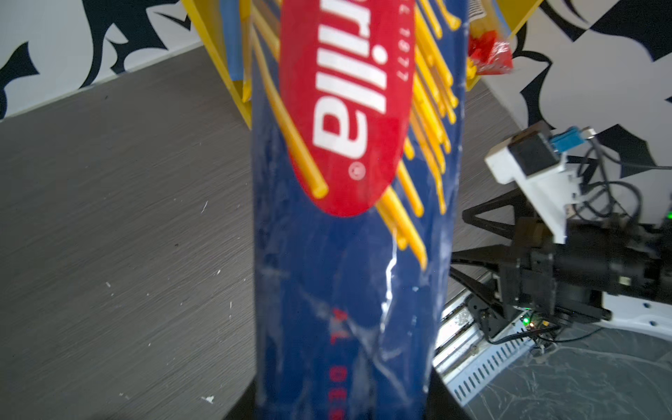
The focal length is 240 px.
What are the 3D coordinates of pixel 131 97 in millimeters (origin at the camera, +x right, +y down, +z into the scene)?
(-443, -199, 482)

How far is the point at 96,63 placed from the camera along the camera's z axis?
19.07 inches

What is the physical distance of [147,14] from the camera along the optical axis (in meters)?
0.468

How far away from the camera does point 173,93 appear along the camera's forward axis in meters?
0.493

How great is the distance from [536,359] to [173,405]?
0.601 meters

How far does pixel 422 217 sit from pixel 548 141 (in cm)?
20.1

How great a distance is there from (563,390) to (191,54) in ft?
3.105

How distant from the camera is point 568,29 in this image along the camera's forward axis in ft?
1.462

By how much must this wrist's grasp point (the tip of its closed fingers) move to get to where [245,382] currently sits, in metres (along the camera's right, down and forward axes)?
(-0.159, 0.222, 0.280)

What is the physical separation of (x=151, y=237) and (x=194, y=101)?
27.0cm

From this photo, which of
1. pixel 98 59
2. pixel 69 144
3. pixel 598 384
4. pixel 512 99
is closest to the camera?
pixel 598 384

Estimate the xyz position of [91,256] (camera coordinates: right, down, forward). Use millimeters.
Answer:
(-436, 90, 401)

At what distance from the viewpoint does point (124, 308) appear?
15.18 inches

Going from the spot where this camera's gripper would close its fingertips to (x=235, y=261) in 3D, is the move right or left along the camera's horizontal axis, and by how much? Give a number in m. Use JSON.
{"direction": "left", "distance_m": 0.196}

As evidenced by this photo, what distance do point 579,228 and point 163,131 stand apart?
645 mm

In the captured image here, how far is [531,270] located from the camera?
19.9 centimetres

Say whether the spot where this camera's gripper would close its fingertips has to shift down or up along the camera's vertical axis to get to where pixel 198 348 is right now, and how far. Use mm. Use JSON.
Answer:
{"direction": "down", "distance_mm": 174}

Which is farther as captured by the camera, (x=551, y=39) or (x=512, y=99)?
(x=512, y=99)

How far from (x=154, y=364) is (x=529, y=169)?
557 millimetres

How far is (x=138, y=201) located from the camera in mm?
431

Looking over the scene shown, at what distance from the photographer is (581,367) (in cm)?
40.9

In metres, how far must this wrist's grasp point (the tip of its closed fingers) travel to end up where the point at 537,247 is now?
0.189

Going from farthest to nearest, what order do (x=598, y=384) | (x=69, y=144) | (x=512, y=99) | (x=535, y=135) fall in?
(x=512, y=99) > (x=69, y=144) > (x=598, y=384) > (x=535, y=135)

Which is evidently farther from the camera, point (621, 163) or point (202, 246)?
point (621, 163)

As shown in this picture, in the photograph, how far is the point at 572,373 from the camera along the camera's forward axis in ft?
1.329

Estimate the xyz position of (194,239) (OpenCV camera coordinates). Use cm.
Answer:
(-27.3, 6.6, 42.2)

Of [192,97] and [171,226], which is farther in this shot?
[192,97]
